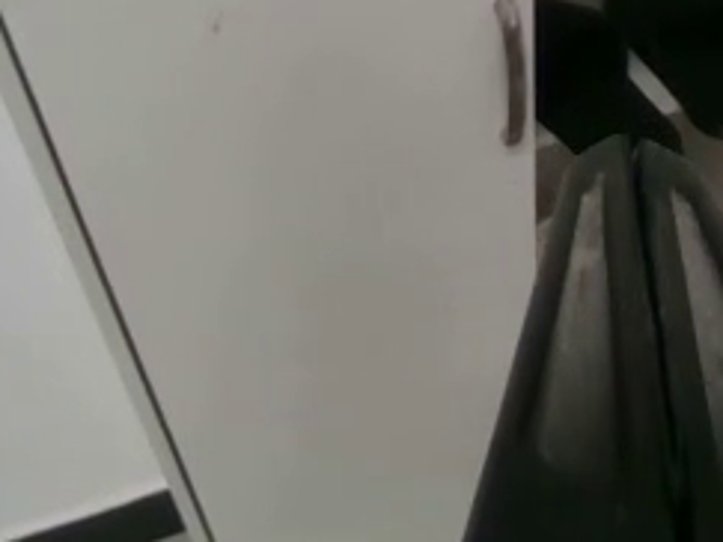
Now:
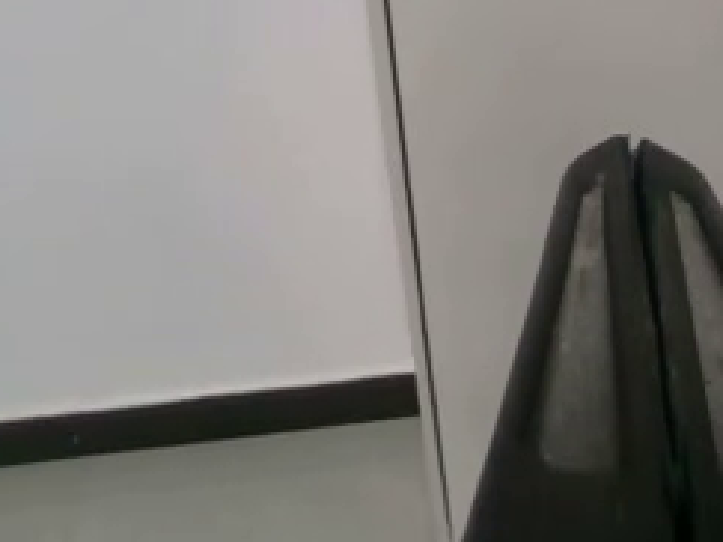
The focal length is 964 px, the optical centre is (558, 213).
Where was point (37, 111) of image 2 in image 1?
out of view
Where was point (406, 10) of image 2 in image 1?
[72, 126]
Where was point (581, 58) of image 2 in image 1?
[297, 144]
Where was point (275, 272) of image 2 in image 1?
[14, 402]
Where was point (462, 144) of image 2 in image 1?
[180, 258]
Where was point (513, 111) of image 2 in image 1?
[231, 213]
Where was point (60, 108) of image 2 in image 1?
out of view
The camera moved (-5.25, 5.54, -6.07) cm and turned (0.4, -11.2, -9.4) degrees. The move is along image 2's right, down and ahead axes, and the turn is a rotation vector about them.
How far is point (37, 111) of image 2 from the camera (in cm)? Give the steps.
In image 1: out of view, so can't triangulate
Depth ≈ 94.9 cm
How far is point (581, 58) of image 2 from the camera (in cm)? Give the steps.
In image 1: (297, 144)
Lens distortion: small
With the camera's turn undone = (297, 144) rotated by (-0.4, 11.2, 9.4) degrees = (504, 128)
Disparity in x = 504 - 581 = -77 px
Pixels from centre = 504 - 558 = -54 px
Depth = (focal length · move right - pixels from centre · move ahead) / disparity = (964 · (-5.25) - (-54) · (-6.07)) / (-77) = (-5061 - 327.78) / (-77) = -5388.78 / (-77) = 70.0 cm
